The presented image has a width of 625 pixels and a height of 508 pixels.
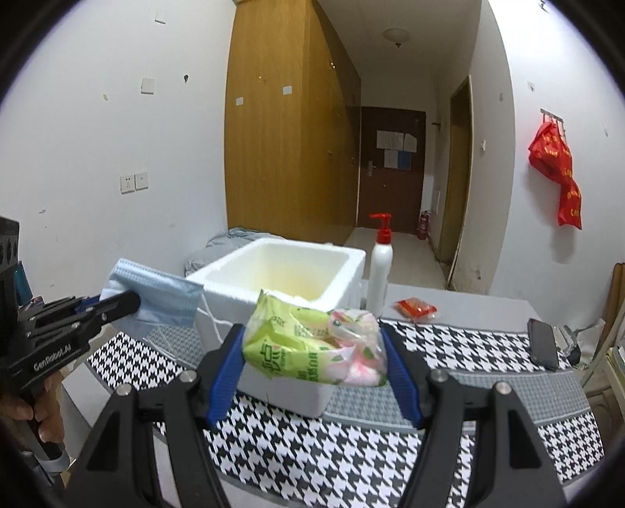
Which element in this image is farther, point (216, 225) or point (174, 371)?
point (216, 225)

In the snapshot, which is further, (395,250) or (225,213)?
(395,250)

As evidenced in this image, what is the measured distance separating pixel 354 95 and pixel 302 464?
3.511 meters

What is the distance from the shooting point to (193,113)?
3.631 ft

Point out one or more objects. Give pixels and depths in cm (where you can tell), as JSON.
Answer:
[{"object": "dark phone", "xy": [543, 344]}, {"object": "bench", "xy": [485, 389], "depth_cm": 6.3}, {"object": "small red packet", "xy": [416, 308], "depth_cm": 44.0}, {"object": "white pump bottle", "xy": [381, 270], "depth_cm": 40.5}]

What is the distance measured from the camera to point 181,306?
17.5cm

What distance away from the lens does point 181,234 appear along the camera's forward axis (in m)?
1.269

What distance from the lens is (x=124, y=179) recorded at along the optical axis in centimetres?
81.9

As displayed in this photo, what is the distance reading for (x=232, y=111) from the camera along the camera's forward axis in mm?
1347

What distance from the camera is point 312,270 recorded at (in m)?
0.335

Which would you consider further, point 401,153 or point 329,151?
point 401,153

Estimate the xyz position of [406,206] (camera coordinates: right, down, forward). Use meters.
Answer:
(1.498, -0.956, 3.566)

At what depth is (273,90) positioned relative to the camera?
121.3 centimetres

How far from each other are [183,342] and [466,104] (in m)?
2.719

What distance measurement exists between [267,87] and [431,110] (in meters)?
2.937

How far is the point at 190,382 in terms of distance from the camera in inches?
2.62

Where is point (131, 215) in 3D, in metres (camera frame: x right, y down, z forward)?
(-0.892, -0.248, 0.910)

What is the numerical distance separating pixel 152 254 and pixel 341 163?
6.705ft
